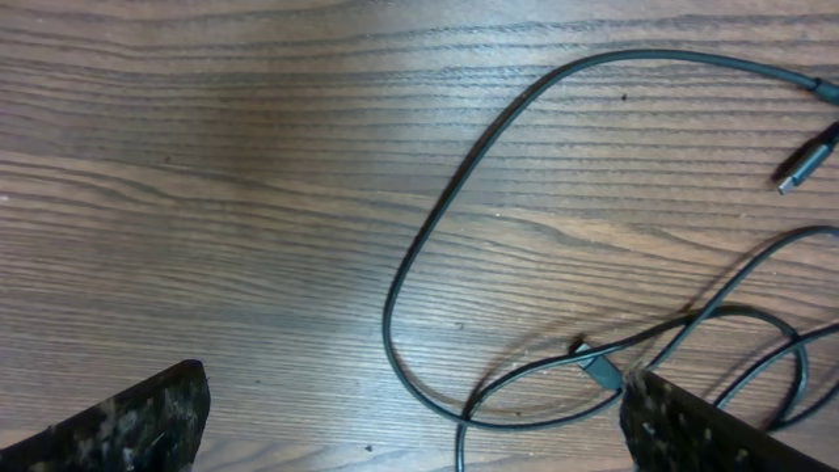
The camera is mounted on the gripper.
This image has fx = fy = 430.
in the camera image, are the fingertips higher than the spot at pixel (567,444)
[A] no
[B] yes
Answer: B
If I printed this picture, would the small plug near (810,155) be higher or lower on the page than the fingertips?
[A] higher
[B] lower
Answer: A
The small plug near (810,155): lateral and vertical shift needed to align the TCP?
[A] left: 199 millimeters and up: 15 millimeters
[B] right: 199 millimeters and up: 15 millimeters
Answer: B
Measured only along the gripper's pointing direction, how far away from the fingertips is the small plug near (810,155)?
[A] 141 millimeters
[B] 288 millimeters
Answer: A
